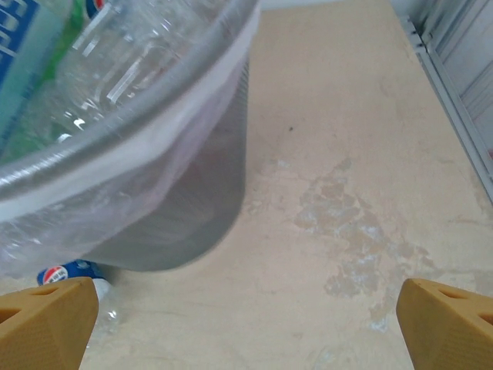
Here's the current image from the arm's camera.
TCP delta to the blue-capped bottle seen at (106,323) ... 5.8 inches left, 7.8 inches down, 5.7 inches forward
the bin seen at (141,193) lateral offset relative to the gripper ... 2.0 inches left
the bin seen at (141,193) offset from the jaw tips along pointing direction ... 2.3 inches
up-down alignment to the bin seen at (141,193), tool frame ... 0.1 inches up
the blue label seen at (81,267) along-axis offset from the gripper tips ... 6.5 inches
lateral correction for the blue label seen at (81,267) ... 6.7 inches left
